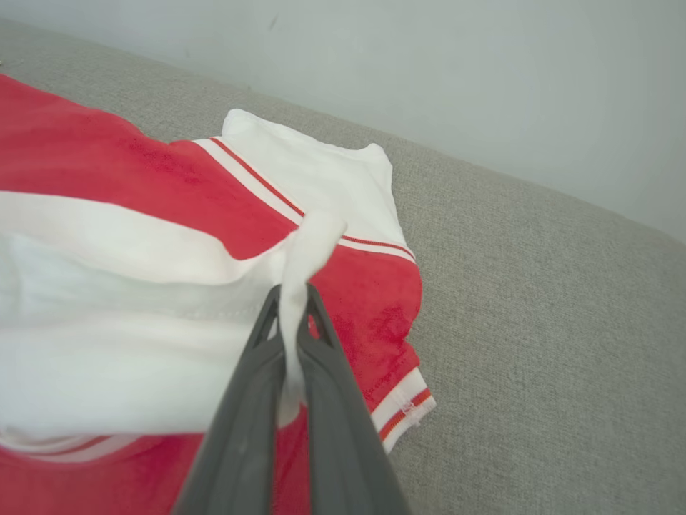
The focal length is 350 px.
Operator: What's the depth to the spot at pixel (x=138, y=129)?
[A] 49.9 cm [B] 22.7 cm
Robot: B
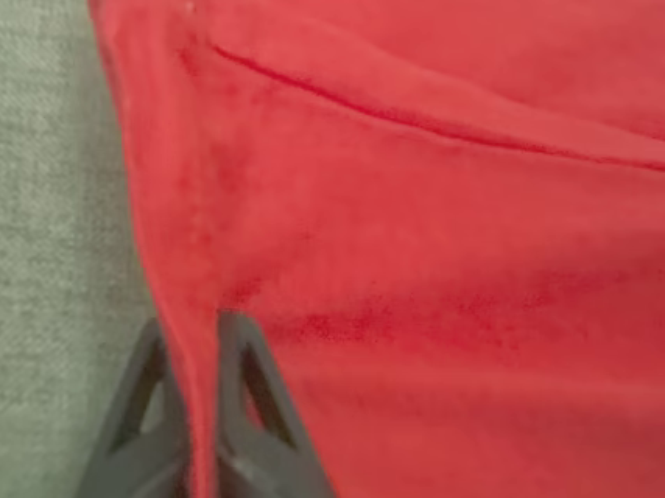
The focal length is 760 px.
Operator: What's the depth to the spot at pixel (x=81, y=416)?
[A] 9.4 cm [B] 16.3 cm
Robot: A
